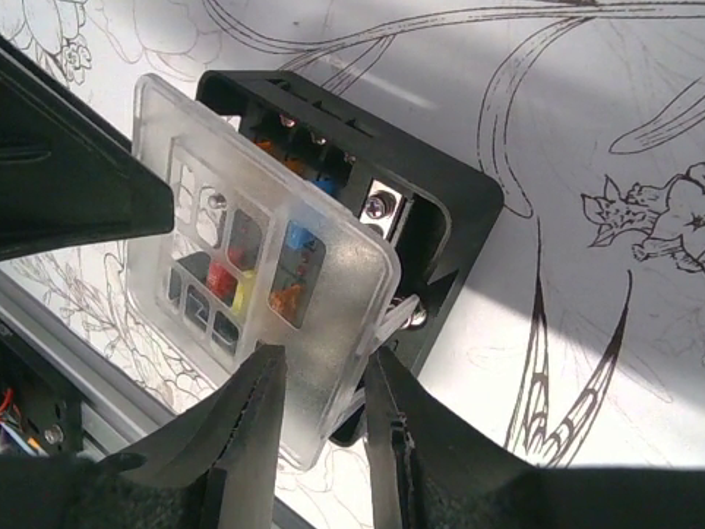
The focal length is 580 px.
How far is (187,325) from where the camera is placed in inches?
6.91

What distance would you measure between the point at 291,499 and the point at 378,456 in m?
0.17

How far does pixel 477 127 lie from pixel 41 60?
8.87 inches

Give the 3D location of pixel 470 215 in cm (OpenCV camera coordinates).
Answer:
(2.9, -1.2, 14.4)

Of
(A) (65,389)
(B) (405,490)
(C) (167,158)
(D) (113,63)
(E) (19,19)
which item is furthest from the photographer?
(A) (65,389)

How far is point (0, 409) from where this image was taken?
38.3cm

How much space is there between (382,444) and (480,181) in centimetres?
8.3

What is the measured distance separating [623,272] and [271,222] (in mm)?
88

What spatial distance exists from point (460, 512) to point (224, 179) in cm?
11.7

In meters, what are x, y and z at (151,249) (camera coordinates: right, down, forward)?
(-0.062, -0.005, 0.174)

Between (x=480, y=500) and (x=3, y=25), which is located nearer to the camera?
(x=480, y=500)

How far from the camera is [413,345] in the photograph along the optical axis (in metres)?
0.17

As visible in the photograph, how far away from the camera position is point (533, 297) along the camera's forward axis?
160mm

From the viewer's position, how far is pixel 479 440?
0.281 feet

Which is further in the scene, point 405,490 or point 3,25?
point 3,25

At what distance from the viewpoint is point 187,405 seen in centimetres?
27.8

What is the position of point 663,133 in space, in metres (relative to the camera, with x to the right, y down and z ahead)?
(0.070, -0.029, 0.132)

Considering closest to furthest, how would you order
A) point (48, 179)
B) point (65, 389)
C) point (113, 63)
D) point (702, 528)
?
point (702, 528)
point (48, 179)
point (113, 63)
point (65, 389)

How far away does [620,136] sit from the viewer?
5.39 inches

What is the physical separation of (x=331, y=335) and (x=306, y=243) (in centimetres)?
2.3

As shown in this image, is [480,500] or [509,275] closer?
[480,500]

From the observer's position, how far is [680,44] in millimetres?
126

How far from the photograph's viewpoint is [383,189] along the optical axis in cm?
14.8
